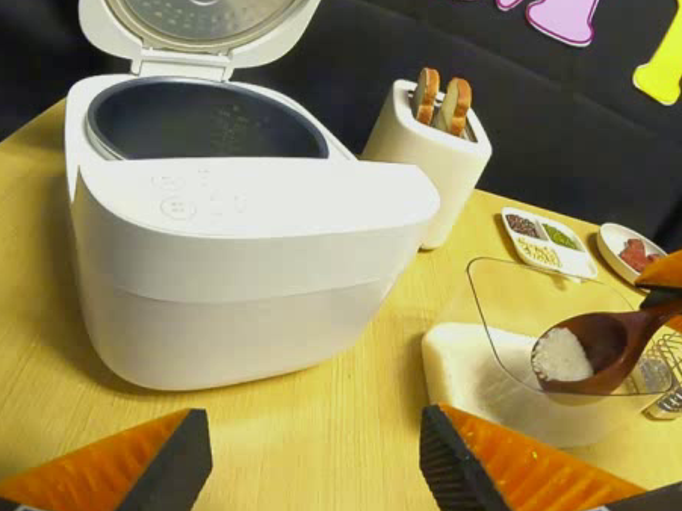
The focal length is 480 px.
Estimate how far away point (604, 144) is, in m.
0.86
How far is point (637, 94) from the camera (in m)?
0.79
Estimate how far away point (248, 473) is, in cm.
28.4
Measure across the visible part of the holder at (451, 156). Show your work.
Physical size ≈ 13.8 cm
Edge pixels: (367, 143), (473, 189)
Apparent size = sqrt((473 - 367)^2 + (189 - 143)^2) = 116 px
